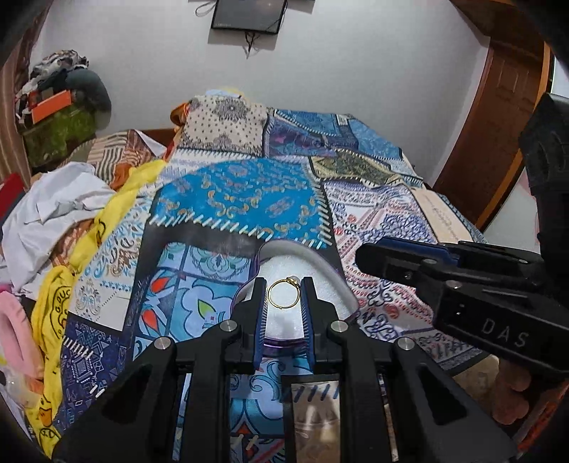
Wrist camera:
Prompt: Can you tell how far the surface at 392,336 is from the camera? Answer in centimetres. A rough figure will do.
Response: 14cm

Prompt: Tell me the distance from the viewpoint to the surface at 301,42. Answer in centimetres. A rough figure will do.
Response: 99cm

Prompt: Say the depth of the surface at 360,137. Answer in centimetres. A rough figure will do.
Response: 72cm

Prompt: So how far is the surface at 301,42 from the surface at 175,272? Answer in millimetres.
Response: 1476mm

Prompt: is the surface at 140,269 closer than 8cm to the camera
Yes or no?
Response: No

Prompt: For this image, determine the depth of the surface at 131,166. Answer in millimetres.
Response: 650mm

